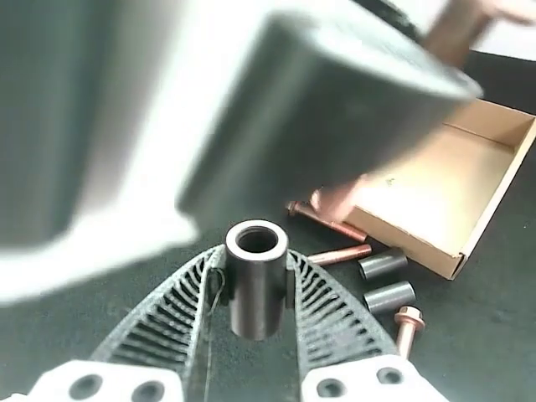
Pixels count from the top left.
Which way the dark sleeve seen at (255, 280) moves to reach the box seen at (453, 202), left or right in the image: right.
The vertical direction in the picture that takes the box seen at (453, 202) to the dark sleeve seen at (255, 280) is down.
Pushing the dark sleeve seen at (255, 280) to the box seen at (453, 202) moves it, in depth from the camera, farther
